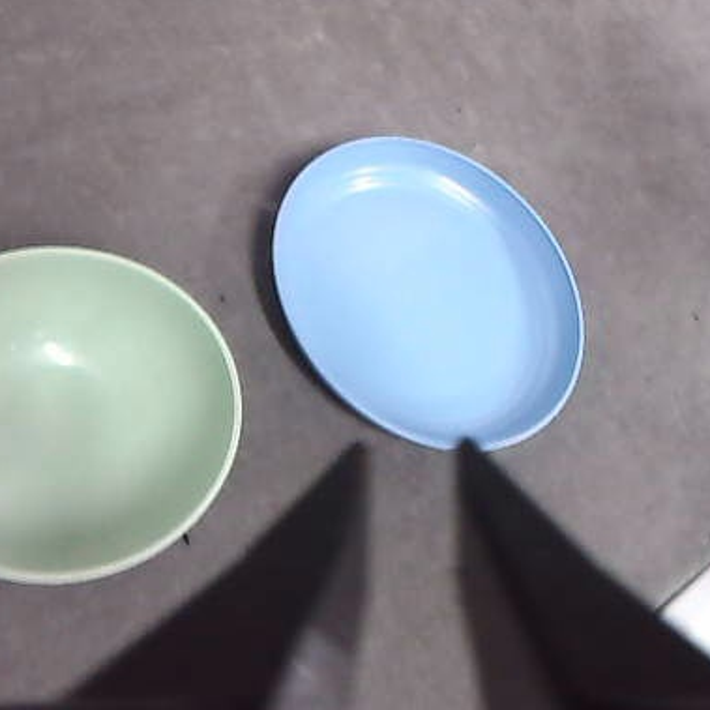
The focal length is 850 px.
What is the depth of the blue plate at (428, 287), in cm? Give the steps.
Physical size ≈ 19.7 cm
Edge pixels: (304, 169), (552, 417)
Size in pixels = √((552 − 304)² + (417 − 169)²) = 351 px
Distance from the camera = focal length × physical size ÷ size in pixels = 850 × 19.7 ÷ 351 = 47.7 cm
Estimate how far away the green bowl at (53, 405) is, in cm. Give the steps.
Physical size ≈ 13.6 cm
Edge pixels: (52, 248), (52, 583)
Size in pixels = 583 − 248 = 335 px
Distance from the camera = focal length × physical size ÷ size in pixels = 850 × 13.6 ÷ 335 = 34.5 cm
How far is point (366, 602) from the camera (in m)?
0.40
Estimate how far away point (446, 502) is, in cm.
44.8
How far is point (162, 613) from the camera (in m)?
0.37
